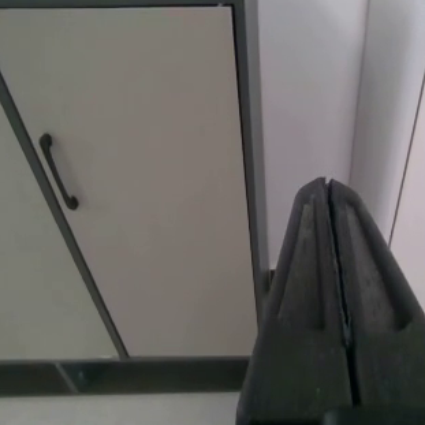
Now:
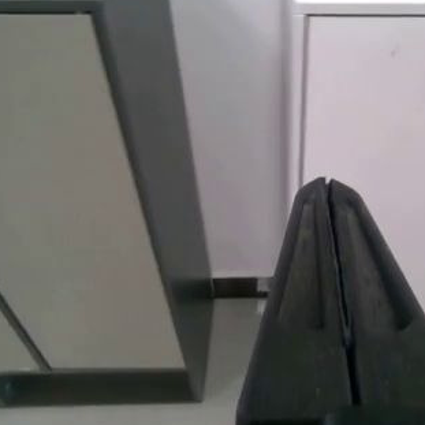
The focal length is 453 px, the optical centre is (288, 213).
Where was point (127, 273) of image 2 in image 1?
[221, 262]
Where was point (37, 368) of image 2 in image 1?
[117, 356]
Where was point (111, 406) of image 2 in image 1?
[180, 394]
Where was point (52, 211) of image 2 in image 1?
[160, 200]
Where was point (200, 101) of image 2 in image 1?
[275, 95]
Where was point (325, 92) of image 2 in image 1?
out of view
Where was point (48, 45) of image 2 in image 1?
[186, 38]
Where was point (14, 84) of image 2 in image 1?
[147, 76]
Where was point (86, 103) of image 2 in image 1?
[213, 94]
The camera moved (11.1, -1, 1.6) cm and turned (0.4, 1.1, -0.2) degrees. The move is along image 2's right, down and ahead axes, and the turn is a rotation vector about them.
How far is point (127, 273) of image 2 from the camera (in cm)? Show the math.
Match in image 1: (221, 262)
Lens distortion: small
With the camera's turn undone = (221, 262) rotated by (-0.4, -1.1, 0.2) degrees = (212, 265)
Disparity in x = 212 - 127 = 85 px
Pixels from centre = 212 - 288 = -76 px
Depth = (focal length · move right - pixels from centre · move ahead) / disparity = (453 · 11.1 - (-76) · 1.6) / 85 = (5028.3 - (-121.6)) / 85 = 5149.9 / 85 = 60.6 cm
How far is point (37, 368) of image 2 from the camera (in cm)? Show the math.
Match in image 1: (117, 356)
Lens distortion: small
With the camera's turn undone = (117, 356) rotated by (-0.4, -1.1, 0.2) degrees = (106, 360)
Disparity in x = 106 - 37 = 69 px
Pixels from centre = 106 - 288 = -182 px
Depth = (focal length · move right - pixels from centre · move ahead) / disparity = (453 · 11.1 - (-182) · 1.6) / 69 = (5028.3 - (-291.2)) / 69 = 5319.5 / 69 = 77.1 cm
